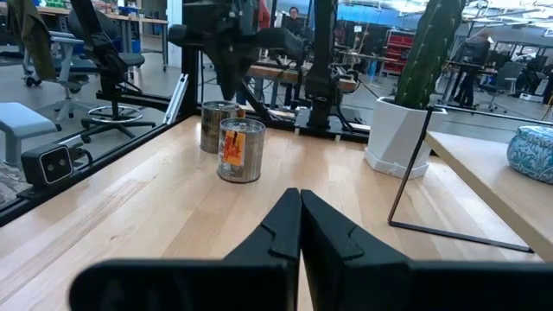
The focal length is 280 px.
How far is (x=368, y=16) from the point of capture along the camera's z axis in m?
3.284

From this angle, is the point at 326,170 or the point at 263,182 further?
the point at 326,170

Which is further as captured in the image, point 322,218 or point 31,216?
point 31,216

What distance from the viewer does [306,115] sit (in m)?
0.805

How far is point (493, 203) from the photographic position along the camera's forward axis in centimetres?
19.7

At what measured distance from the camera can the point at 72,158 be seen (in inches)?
16.00

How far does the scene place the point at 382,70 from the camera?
3480 mm

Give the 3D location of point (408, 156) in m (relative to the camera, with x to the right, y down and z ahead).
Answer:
(0.262, 0.004, 0.550)

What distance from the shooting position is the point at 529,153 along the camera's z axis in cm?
24.2

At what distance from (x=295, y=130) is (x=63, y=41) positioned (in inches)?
111.09

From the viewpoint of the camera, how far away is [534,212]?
18.1 cm

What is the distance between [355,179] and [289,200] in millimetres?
472

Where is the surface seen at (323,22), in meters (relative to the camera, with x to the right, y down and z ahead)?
(0.106, -0.293, 0.614)

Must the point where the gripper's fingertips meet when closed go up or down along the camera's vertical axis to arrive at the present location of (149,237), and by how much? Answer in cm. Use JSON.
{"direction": "down", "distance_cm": 7.8}

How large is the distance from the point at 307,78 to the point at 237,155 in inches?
13.75

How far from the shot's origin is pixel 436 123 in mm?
515

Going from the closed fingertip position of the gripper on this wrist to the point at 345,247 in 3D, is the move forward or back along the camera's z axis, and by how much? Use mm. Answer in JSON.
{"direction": "back", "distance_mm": 46}

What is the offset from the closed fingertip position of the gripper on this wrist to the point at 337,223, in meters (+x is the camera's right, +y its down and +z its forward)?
(0.006, 0.000, -0.033)

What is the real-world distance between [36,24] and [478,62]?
16.540 feet

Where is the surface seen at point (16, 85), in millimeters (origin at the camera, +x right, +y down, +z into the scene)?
(-2755, -732, 2954)

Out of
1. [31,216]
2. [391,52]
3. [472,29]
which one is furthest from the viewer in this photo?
[472,29]

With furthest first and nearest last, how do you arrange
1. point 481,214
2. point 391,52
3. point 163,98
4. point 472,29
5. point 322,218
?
point 472,29, point 391,52, point 163,98, point 481,214, point 322,218

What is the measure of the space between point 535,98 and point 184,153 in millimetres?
4883

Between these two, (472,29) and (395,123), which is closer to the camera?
(395,123)

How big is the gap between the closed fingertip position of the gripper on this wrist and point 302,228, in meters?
0.022

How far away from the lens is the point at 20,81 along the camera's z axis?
3.105 meters
